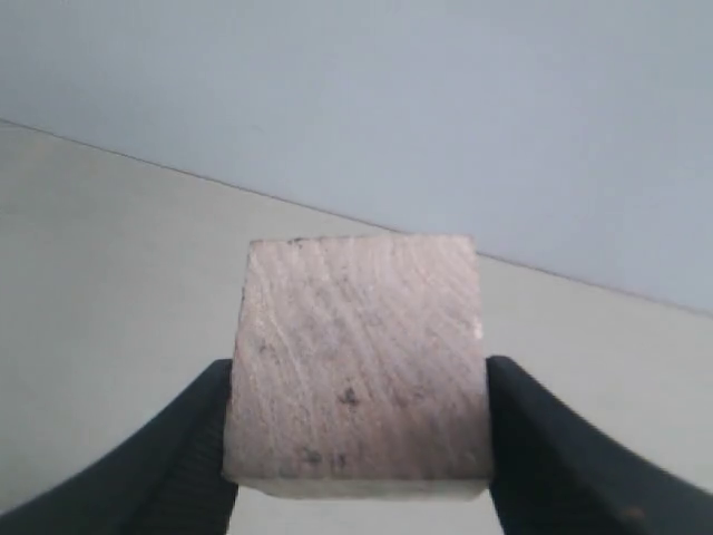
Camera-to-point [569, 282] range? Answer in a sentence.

It's 0.427 m away.

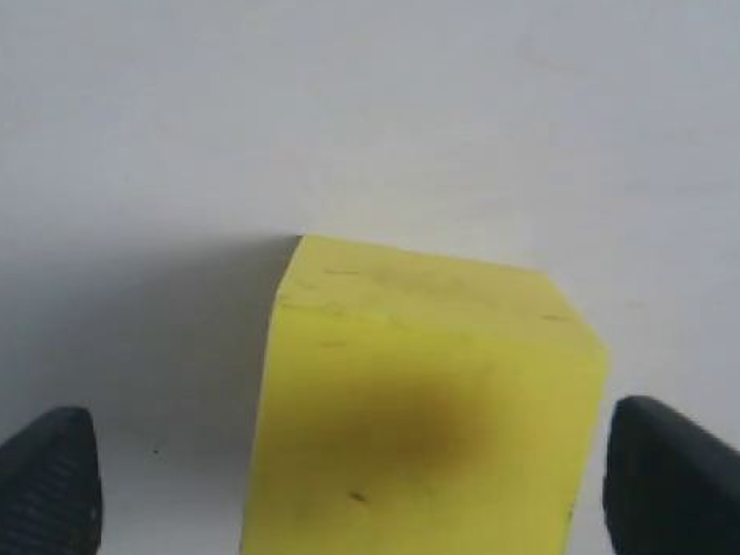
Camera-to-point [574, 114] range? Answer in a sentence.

It's 0.188 m away.

